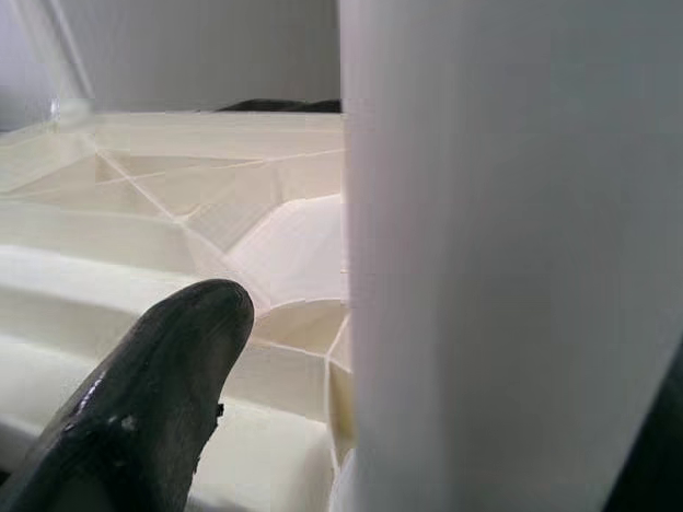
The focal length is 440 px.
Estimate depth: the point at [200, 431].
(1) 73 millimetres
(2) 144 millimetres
1
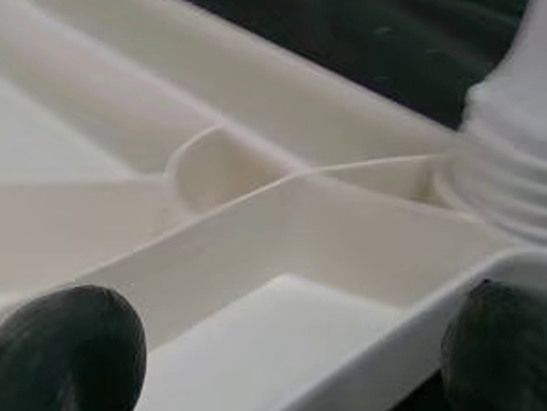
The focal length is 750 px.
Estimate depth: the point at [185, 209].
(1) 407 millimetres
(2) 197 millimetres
2
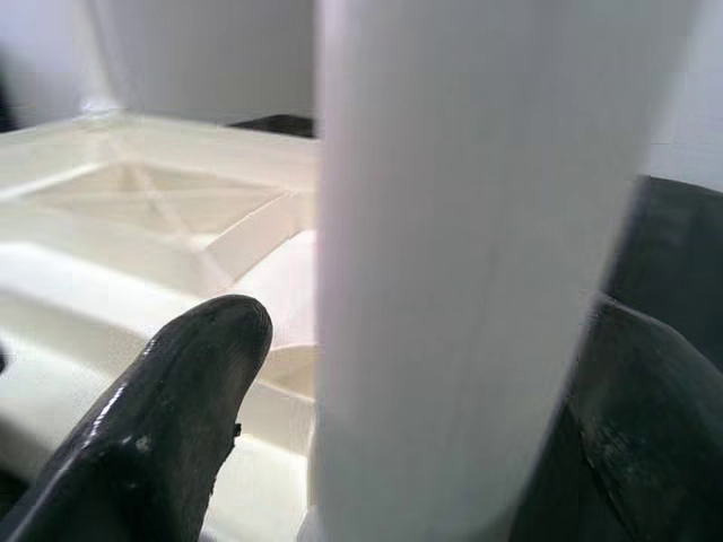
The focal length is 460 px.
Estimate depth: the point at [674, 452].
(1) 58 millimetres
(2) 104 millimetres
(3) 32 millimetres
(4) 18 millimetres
1
